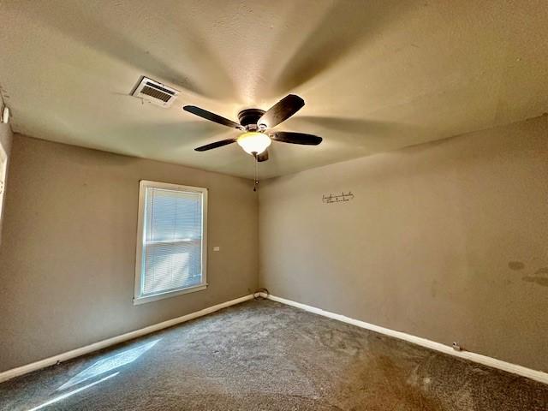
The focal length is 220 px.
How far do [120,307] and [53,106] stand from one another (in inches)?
94.2

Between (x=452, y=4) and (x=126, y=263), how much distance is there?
3827 millimetres

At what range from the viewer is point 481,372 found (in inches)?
84.3

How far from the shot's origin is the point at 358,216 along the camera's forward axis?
10.9 ft

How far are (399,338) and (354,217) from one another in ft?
5.38

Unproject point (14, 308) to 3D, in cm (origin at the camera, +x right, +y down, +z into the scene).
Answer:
(-261, 104, 222)

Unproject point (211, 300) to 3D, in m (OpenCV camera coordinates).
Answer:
(-1.07, 1.63, 3.80)

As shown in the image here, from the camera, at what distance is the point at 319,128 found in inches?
90.8

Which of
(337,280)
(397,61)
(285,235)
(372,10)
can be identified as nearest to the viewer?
(372,10)

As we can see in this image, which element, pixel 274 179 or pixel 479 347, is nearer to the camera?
pixel 479 347

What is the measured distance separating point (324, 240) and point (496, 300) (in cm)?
205

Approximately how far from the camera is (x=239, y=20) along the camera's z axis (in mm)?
1086

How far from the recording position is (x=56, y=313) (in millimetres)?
2439

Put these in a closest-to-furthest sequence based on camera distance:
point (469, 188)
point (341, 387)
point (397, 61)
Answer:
1. point (397, 61)
2. point (341, 387)
3. point (469, 188)

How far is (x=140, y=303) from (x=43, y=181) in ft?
6.09

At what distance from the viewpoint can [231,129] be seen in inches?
91.7

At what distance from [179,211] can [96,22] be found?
9.02ft

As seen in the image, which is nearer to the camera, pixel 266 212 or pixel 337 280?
pixel 337 280

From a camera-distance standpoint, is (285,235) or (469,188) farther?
(285,235)

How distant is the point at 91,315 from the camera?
8.69ft

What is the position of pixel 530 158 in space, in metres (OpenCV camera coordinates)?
(2.50, -0.46, 2.16)

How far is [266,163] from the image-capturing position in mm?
3582

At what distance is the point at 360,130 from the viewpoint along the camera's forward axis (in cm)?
238
